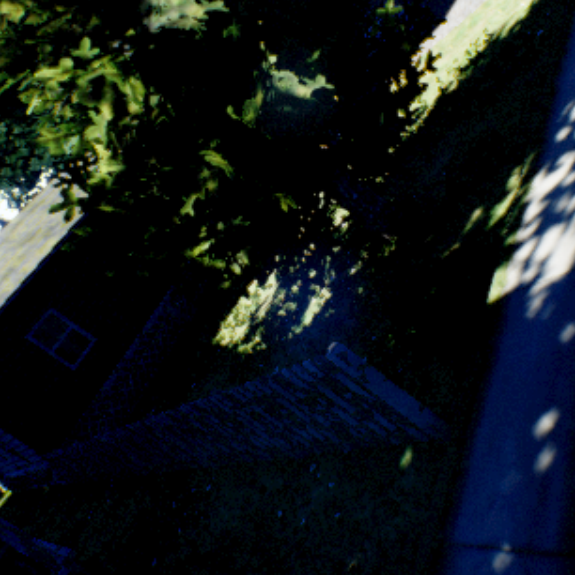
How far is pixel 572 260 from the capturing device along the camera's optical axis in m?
5.09

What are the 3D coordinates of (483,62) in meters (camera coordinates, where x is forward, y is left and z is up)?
(10.66, -3.68, 4.22)

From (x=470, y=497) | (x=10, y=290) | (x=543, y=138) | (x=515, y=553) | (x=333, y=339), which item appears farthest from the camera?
(x=10, y=290)

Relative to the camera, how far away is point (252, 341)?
1157 centimetres

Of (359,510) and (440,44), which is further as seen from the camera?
(440,44)

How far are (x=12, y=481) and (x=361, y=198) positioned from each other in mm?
22374

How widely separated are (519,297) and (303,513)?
3.14m

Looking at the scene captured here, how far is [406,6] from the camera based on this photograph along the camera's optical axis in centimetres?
731

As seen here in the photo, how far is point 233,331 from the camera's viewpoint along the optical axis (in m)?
13.7

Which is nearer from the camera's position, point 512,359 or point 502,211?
point 512,359

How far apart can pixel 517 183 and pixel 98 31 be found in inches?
231

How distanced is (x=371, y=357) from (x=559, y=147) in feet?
10.6

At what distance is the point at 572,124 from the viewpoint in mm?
6380

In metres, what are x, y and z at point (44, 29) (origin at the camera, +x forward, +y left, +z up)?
(7.12, 3.04, 3.23)

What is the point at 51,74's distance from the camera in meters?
6.45

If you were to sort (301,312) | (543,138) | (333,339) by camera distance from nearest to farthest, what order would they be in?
(543,138) → (333,339) → (301,312)

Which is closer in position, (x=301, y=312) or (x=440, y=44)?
(x=301, y=312)

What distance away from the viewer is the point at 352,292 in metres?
9.22

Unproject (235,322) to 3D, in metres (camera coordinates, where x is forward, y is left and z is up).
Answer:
(13.91, 1.16, -0.68)

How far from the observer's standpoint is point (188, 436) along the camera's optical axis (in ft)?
28.8

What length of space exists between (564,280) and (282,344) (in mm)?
5887

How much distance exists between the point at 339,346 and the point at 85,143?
15.7 ft

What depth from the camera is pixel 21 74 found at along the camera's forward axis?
7.45 meters
